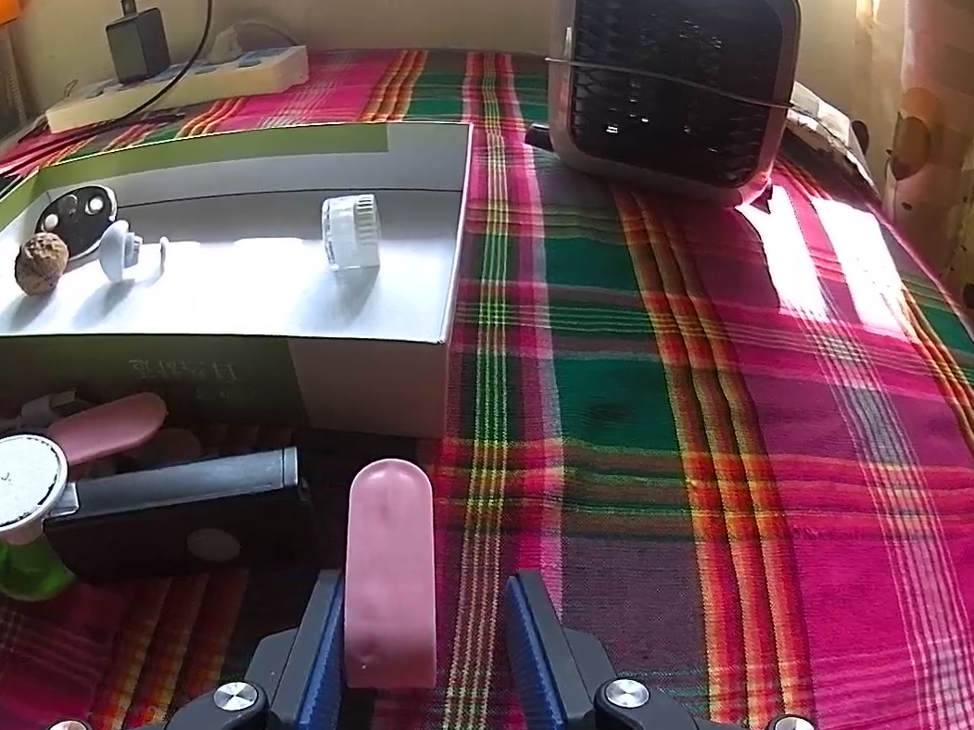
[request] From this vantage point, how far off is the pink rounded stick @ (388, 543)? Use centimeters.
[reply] Around 11.0 cm.
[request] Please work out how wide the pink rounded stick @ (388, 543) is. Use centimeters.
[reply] Around 1.7 cm, I'd say.
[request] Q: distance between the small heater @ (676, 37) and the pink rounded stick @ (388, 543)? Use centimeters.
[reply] Roughly 23.9 cm in a straight line.
